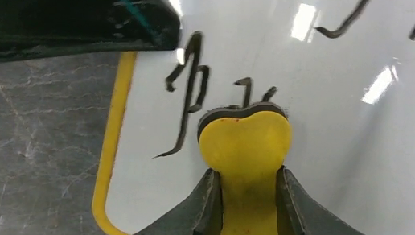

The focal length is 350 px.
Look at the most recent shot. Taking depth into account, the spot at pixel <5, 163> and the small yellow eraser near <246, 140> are 5.7 inches apart.
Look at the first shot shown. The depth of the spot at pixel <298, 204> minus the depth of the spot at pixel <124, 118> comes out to -2.0 inches.
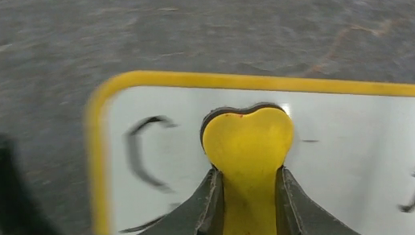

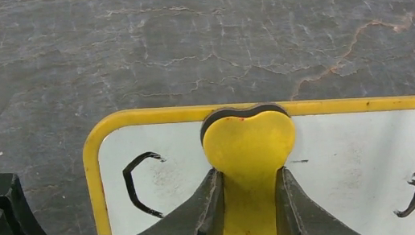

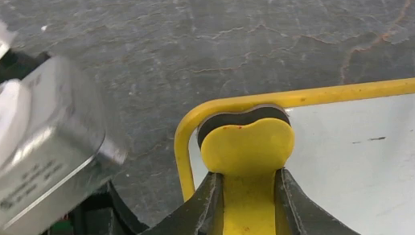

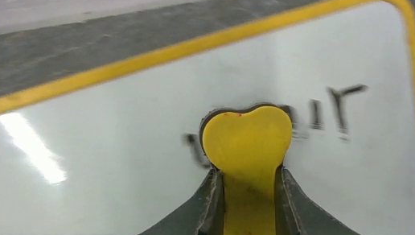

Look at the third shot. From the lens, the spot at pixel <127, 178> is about 6.1 inches away.
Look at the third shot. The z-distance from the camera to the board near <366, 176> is 6.3 inches.
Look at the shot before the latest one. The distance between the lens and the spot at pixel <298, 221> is 3.4 inches.
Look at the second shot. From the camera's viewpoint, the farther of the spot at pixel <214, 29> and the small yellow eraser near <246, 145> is the spot at pixel <214, 29>.
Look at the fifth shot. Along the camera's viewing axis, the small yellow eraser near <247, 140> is 5.4 inches out.
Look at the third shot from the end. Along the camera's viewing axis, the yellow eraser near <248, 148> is 5.4 inches out.
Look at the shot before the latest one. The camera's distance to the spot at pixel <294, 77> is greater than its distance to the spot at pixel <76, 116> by 8.3 inches.
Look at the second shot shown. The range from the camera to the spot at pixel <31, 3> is 14.3 inches.
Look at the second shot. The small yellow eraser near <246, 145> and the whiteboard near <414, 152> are 3.2 inches apart.
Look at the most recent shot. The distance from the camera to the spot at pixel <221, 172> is 5.4 inches.
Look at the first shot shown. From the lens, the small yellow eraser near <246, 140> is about 5.2 inches away.
